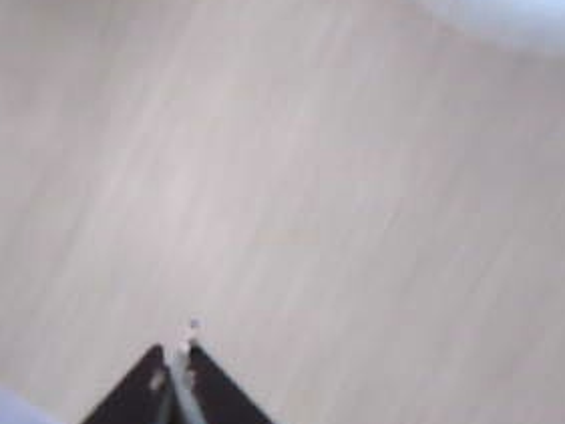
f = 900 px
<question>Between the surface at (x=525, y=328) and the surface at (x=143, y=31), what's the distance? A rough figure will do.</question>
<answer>22cm</answer>
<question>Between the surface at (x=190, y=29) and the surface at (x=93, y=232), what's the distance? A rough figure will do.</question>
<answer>11cm</answer>
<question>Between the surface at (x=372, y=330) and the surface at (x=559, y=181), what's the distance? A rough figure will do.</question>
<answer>9cm</answer>
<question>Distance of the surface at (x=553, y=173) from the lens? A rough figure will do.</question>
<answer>38cm</answer>
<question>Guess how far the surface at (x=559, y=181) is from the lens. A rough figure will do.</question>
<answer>38cm</answer>
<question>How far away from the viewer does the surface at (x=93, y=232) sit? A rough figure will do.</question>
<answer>42cm</answer>
